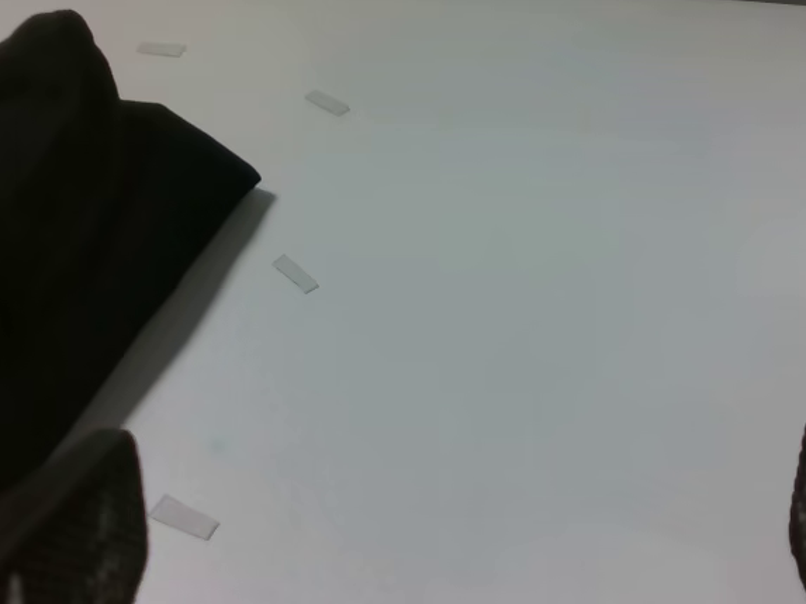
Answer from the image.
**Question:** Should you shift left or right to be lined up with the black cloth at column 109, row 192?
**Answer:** Left.

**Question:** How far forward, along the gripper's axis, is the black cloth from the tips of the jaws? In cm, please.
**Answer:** 30.3 centimetres.

